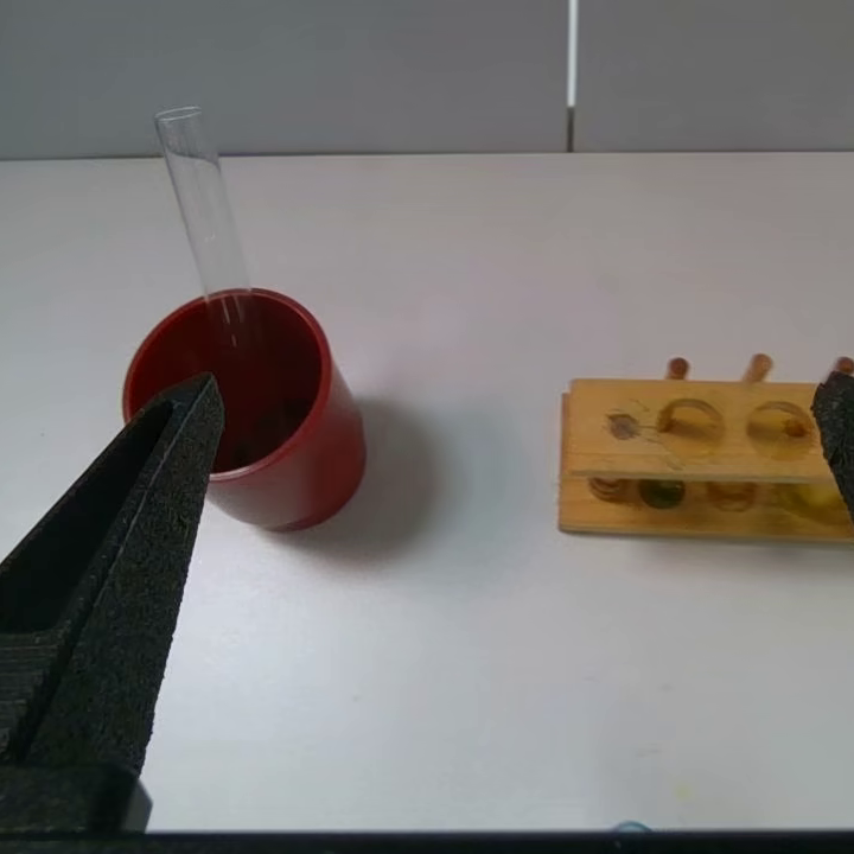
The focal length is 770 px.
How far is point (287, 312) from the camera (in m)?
0.30
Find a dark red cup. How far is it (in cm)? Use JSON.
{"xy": [291, 460], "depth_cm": 28.4}
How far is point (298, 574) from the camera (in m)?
0.35
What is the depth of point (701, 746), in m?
0.31
